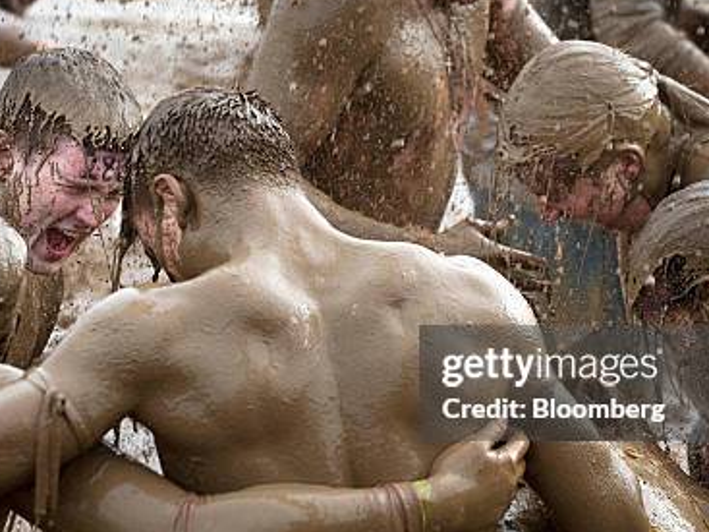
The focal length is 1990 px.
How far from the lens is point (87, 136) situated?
4553 millimetres

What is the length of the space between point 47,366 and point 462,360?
2.35 feet

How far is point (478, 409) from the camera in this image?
3519 millimetres

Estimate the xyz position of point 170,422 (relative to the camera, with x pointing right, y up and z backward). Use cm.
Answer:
(-31, -27, -339)

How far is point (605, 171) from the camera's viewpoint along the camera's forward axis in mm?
4676

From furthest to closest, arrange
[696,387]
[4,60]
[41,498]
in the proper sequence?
[4,60]
[696,387]
[41,498]

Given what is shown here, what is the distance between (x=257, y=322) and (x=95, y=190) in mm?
1304

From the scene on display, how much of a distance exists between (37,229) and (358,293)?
131cm

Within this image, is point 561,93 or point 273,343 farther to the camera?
point 561,93

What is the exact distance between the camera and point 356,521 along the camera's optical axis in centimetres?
334

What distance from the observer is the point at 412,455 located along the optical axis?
11.4 feet

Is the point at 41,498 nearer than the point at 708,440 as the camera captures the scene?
Yes

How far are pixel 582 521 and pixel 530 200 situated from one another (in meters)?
1.65

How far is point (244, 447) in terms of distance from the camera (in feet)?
11.2

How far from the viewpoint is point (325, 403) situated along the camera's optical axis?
3.41 metres

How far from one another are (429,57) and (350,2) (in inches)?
11.4

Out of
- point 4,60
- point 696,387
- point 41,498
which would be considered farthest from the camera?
point 4,60

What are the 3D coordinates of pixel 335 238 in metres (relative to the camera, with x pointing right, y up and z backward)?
(-0.03, 0.05, -3.56)

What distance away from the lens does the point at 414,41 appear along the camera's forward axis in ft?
16.2

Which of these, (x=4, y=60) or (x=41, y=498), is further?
(x=4, y=60)

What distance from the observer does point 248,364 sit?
336 cm

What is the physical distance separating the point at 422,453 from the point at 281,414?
272 millimetres

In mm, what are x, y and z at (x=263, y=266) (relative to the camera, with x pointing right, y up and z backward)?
(-158, 0, -3453)
